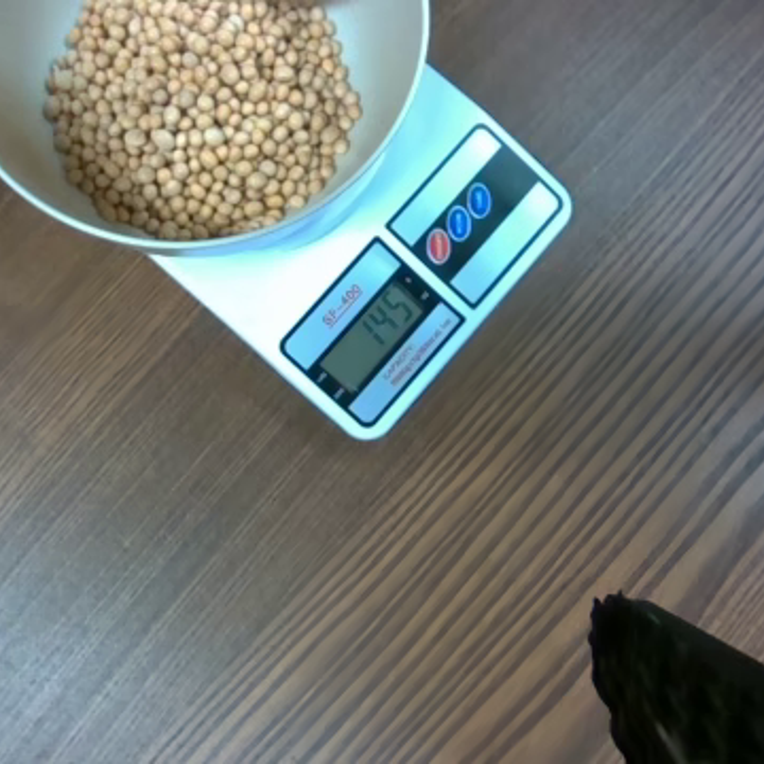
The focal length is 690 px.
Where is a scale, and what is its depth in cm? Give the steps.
Location: (359, 300)
Edges: (259, 355), (480, 109)
Apparent size = √((480 − 259)² + (355 − 109)²) = 331 px
True size ≈ 15.2 cm
Distance = focal length × true size ÷ apparent size = 690 × 15.2 ÷ 331 = 31.7 cm
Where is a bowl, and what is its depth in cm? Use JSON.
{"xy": [1, 35], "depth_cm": 25.2}
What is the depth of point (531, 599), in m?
0.312
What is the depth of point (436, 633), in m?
0.311
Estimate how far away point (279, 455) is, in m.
0.318
